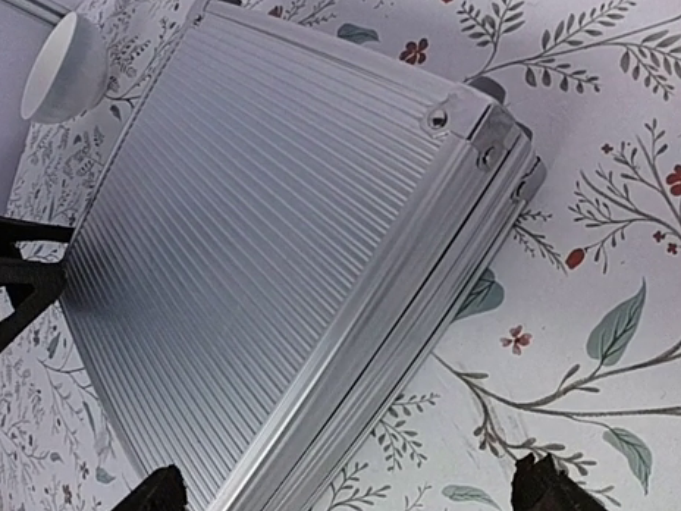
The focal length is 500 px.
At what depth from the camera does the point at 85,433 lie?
346mm

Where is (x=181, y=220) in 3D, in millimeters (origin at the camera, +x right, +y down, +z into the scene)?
(-70, -15, 212)

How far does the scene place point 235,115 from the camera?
0.205 meters

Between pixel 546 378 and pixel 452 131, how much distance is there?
96 millimetres

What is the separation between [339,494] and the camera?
0.209 meters

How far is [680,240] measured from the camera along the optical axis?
5.88 inches

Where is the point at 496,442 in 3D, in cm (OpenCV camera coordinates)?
(5.9, 7.1, 17.5)

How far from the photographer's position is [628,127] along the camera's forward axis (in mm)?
167

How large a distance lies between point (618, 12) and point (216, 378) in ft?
0.730

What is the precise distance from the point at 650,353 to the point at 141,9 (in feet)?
1.736

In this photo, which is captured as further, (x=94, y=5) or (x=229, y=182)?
(x=94, y=5)

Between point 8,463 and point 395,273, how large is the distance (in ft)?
1.790

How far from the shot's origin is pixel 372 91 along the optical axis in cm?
16.3

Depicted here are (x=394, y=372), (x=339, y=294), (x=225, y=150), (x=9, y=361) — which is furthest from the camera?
(x=9, y=361)

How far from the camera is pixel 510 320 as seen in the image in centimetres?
18.2

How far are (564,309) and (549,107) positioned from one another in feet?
0.271

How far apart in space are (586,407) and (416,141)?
110 millimetres

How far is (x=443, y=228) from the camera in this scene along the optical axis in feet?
0.496

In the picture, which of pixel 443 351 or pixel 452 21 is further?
pixel 452 21

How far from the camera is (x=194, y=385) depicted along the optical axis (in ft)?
0.603

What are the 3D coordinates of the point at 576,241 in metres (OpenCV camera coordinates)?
(0.088, -0.005, 0.173)

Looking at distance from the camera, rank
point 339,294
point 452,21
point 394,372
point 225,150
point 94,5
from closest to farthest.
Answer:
point 339,294, point 394,372, point 225,150, point 452,21, point 94,5
